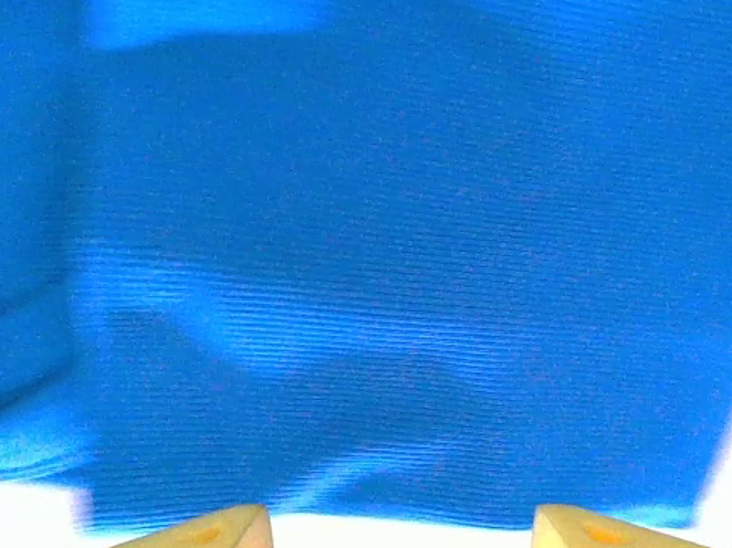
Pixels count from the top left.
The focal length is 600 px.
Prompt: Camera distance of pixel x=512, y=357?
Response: That's 15.2 centimeters.

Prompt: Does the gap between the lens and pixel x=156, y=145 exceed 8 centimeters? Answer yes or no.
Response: yes

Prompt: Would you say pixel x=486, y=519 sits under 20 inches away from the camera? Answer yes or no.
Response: yes

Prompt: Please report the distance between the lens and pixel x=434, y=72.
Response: I'd estimate 14.0 centimeters.

